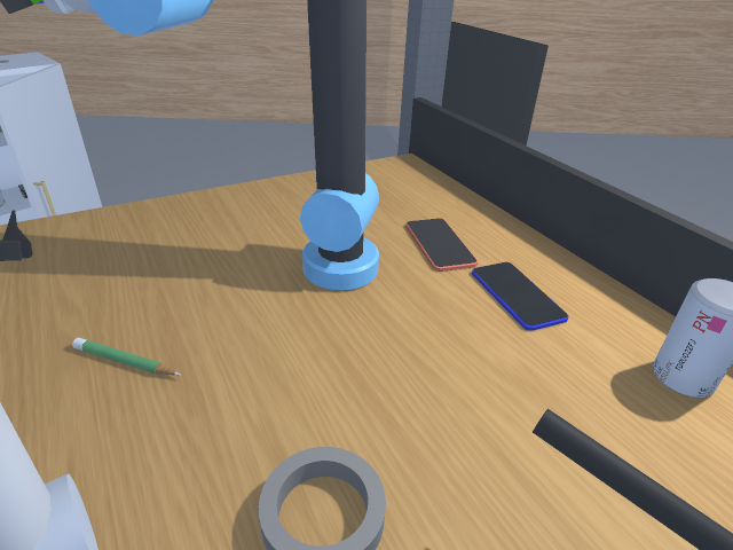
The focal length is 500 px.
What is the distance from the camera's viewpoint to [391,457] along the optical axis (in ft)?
1.586

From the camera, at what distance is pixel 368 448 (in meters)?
0.491

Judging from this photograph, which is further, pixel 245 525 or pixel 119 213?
pixel 119 213

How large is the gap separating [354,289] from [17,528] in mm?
493

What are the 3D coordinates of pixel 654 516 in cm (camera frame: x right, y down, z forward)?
(19.7, 16.5, 34.3)

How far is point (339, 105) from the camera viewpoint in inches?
22.78

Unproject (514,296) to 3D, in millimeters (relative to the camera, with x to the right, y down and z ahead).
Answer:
(205, 29, 693)

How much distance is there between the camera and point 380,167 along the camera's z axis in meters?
1.072

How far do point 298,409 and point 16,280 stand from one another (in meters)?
0.467

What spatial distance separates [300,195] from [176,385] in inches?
19.30

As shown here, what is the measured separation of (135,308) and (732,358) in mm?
698

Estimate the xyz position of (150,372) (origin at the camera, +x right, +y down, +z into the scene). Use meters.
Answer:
(-0.242, 0.110, 0.563)

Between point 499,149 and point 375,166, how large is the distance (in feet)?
0.933

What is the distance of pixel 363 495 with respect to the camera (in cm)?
44.3

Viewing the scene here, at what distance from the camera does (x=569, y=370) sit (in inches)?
23.21

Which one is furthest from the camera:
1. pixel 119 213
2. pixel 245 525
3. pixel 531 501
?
pixel 119 213

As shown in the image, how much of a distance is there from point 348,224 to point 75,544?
44.8 cm

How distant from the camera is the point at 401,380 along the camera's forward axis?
1.859ft

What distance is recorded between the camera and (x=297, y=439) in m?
0.497

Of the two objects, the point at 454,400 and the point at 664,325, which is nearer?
the point at 454,400

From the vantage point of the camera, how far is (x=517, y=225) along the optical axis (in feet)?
2.892

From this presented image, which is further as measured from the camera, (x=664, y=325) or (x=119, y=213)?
(x=119, y=213)

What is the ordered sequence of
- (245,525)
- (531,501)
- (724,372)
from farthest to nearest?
(724,372) → (531,501) → (245,525)
